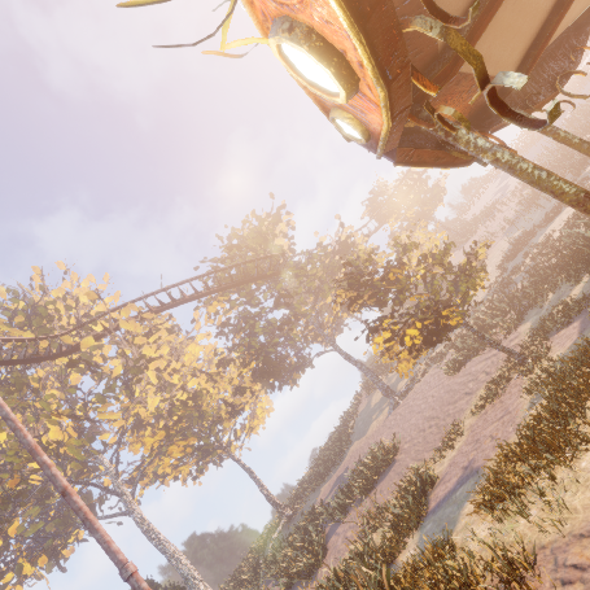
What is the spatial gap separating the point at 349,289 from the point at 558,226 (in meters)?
16.8

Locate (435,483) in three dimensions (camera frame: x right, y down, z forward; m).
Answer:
(4.81, 6.55, 13.98)

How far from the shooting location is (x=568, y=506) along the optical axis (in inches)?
239

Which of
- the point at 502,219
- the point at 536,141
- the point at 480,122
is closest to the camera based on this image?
the point at 480,122

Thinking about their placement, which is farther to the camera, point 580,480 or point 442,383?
point 442,383

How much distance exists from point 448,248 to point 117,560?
43.7 feet

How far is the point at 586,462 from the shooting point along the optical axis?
6581 millimetres

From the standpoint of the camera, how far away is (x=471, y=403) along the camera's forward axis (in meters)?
17.7

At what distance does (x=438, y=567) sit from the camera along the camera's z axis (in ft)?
23.9

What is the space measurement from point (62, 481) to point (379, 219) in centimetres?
4807

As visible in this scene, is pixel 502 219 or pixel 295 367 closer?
pixel 295 367

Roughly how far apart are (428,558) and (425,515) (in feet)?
15.6

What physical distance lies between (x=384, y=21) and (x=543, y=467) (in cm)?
771

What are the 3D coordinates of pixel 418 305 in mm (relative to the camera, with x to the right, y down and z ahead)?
(4003, 415, 13761)

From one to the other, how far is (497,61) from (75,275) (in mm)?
41993

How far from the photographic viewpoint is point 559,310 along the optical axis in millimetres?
15186

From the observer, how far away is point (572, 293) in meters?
16.0

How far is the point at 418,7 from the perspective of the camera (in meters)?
1.98

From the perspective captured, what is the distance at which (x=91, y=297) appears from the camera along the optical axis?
2611cm

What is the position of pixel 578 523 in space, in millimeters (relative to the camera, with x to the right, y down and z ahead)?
(3954, 3209, 5667)

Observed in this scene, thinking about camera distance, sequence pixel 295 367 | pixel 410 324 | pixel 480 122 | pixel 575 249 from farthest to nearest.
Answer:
pixel 295 367 > pixel 575 249 > pixel 410 324 > pixel 480 122

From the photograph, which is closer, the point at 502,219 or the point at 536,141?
the point at 502,219

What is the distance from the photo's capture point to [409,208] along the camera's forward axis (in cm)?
4819
